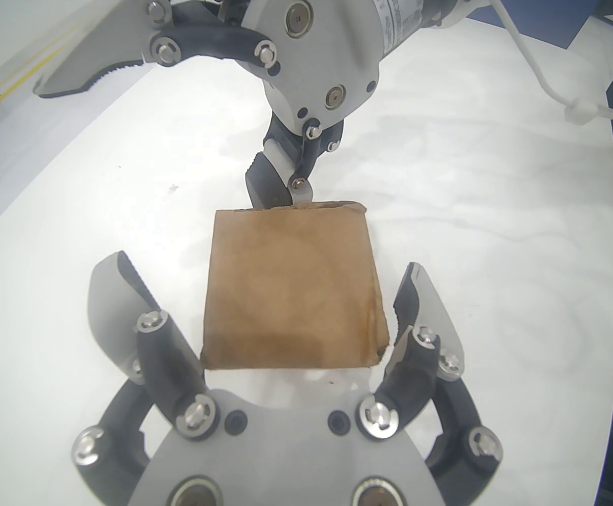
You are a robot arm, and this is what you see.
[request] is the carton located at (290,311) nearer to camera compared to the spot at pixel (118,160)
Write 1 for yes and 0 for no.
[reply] 1
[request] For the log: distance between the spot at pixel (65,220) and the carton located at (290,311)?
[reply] 0.286 metres.
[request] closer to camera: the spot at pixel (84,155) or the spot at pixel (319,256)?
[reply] The spot at pixel (319,256).
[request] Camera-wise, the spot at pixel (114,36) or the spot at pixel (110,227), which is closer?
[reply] The spot at pixel (114,36).
